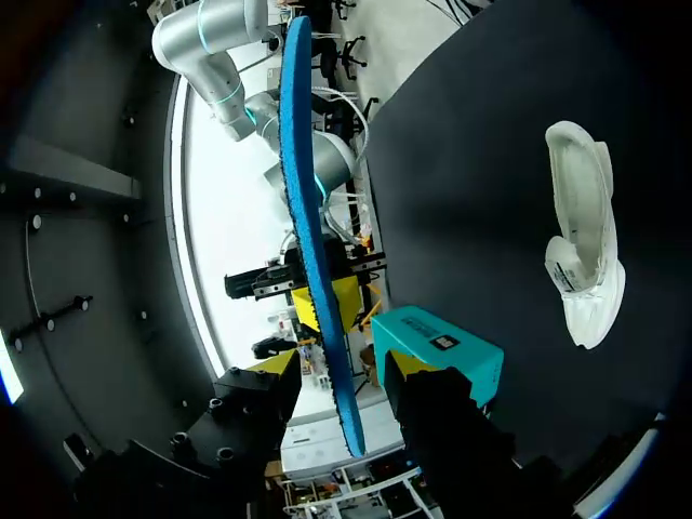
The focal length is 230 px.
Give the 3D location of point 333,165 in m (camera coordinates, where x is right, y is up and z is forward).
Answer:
(-0.016, 0.155, 0.333)

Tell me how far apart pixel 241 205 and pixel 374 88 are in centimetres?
227.0

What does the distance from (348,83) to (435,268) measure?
3212 mm

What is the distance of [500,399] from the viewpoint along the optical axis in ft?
1.211

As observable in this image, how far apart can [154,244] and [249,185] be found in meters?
1.593

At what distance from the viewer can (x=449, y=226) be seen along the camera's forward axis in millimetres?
498

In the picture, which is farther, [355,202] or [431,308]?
[355,202]

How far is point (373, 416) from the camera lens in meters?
2.692

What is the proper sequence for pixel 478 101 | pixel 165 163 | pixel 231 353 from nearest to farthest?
pixel 478 101, pixel 165 163, pixel 231 353

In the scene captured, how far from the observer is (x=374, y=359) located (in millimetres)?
3254

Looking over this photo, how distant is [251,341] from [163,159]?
2995 millimetres

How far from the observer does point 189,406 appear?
8.240 feet

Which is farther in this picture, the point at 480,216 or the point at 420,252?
the point at 420,252

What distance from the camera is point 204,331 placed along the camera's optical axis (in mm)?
2663

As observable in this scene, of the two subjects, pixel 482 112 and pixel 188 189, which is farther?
pixel 188 189

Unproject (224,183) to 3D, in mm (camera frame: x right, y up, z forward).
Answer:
(-1676, 1149, 2744)

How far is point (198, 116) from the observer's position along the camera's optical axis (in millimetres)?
2435

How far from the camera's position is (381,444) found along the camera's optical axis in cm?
221.2

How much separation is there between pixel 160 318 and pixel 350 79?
4201mm

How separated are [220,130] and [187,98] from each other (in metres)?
1.049

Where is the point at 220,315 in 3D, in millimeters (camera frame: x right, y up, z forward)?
(-1843, -743, 2989)

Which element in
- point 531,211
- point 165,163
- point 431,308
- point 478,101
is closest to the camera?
point 531,211

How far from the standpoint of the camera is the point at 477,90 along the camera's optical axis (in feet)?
0.932
